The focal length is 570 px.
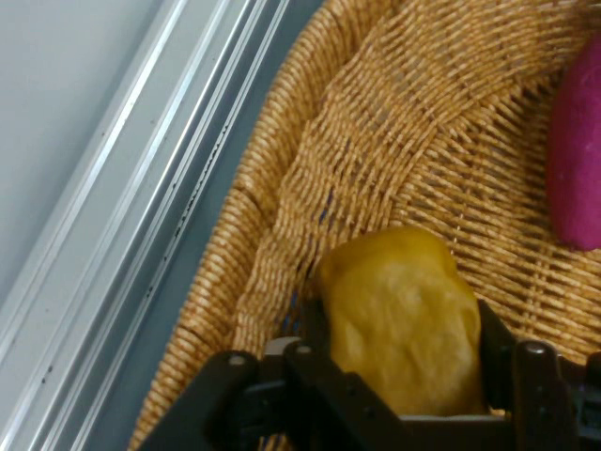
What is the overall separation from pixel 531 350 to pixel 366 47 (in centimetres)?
13.0

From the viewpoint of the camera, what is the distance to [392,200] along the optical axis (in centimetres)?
23.8

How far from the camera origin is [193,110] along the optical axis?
1.150ft

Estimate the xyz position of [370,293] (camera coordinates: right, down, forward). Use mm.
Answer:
(22, 22, 178)

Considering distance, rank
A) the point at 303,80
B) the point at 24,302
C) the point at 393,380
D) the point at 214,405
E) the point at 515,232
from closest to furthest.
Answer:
the point at 214,405
the point at 393,380
the point at 303,80
the point at 515,232
the point at 24,302

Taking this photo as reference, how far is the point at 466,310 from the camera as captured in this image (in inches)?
6.84

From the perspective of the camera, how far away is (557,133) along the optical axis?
21.3 cm

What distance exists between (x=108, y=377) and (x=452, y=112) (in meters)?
0.238

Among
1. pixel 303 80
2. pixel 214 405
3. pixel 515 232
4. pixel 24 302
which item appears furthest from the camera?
pixel 24 302

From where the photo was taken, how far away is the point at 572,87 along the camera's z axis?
0.212 metres

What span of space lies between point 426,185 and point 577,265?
0.065m

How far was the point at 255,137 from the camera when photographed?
0.604 feet

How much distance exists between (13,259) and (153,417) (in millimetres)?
211

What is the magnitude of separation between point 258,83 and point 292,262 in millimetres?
206

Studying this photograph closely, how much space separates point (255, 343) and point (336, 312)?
0.117 feet

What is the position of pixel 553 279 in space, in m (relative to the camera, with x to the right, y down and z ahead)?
(0.098, 0.021, 0.223)

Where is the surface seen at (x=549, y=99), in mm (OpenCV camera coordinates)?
(107, -54, 246)

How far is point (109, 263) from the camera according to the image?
0.326 meters

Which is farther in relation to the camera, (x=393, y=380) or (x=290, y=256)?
(x=290, y=256)

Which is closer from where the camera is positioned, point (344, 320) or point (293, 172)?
point (344, 320)

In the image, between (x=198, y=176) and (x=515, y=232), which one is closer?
(x=515, y=232)

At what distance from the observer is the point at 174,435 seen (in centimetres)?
10.5

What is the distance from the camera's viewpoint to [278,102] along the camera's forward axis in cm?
18.7
